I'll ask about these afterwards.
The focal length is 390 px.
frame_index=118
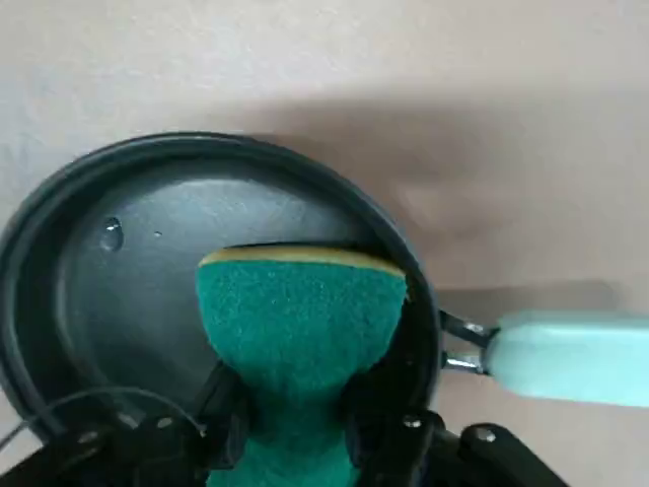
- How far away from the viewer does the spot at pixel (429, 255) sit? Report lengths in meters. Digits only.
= 0.154
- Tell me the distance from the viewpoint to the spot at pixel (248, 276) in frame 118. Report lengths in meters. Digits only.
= 0.119
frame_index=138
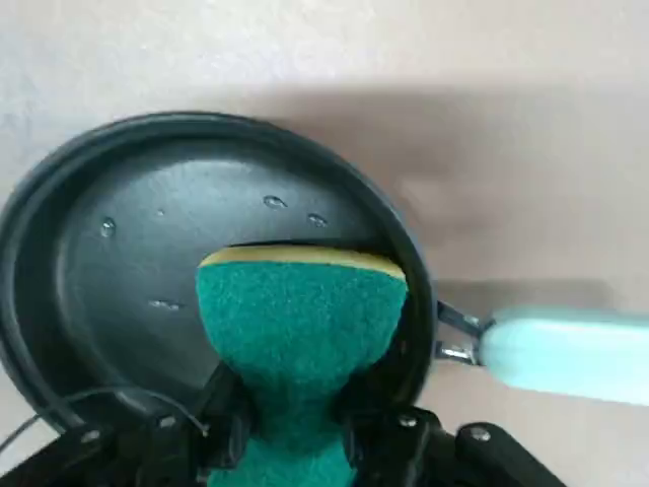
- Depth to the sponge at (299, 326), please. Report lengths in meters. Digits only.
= 0.122
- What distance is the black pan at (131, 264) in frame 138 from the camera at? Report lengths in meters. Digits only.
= 0.161
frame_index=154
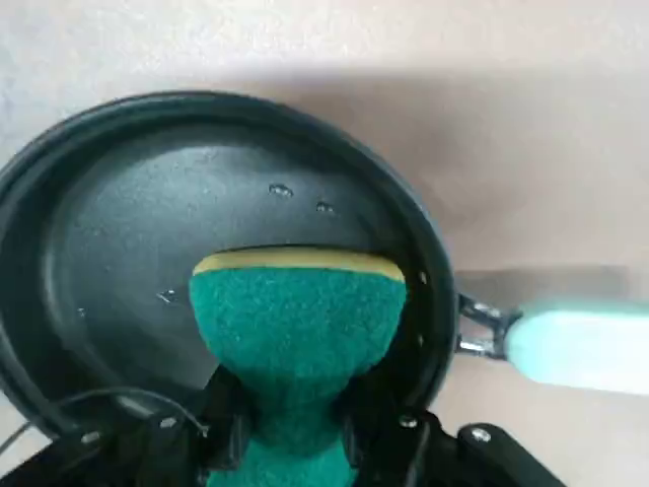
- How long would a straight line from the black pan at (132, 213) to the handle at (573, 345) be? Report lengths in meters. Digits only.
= 0.156
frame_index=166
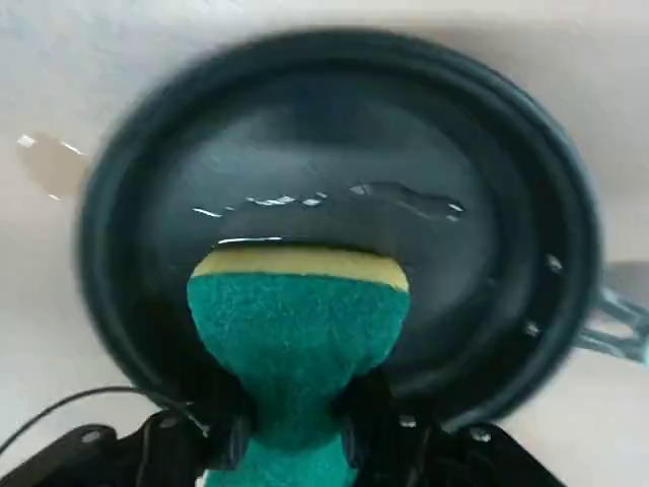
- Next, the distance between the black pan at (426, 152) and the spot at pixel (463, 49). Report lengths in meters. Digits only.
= 0.031
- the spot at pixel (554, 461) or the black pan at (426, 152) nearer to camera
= black pan at (426, 152)
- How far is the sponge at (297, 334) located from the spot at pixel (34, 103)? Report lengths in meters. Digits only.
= 0.113
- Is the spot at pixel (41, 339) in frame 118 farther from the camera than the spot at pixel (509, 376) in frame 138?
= yep
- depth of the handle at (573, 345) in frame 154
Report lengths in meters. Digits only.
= 0.123
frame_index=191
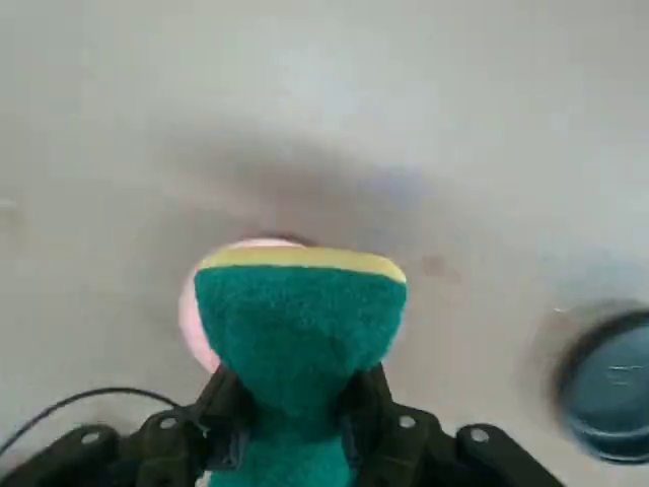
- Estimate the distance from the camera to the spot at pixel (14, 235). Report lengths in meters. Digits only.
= 0.337
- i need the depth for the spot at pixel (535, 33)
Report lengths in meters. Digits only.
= 0.296
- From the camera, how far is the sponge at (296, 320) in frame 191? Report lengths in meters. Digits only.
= 0.117
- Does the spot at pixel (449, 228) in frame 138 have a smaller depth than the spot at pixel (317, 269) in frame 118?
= nope
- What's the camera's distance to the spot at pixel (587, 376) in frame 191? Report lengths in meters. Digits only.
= 0.389
